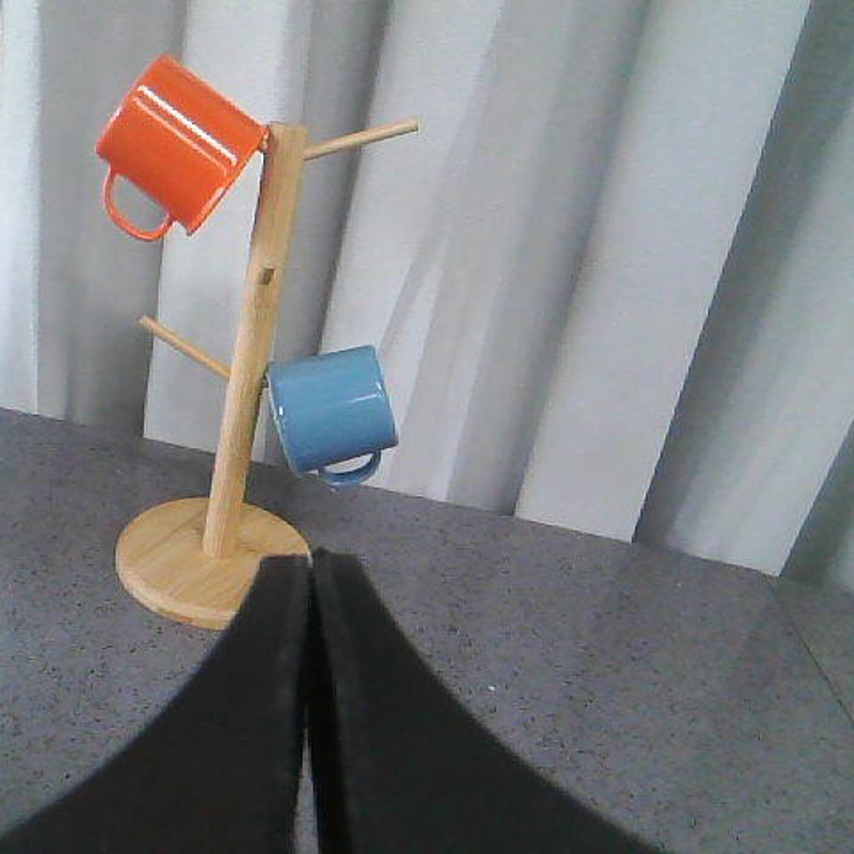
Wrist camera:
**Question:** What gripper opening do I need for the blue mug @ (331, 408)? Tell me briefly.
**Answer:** Somewhere near 6.8 centimetres.

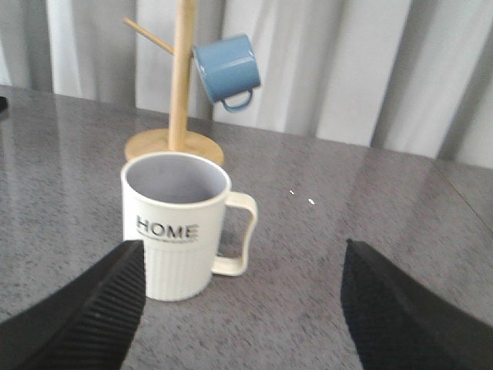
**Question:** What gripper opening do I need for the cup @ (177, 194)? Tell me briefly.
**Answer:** Somewhere near 10.4 centimetres.

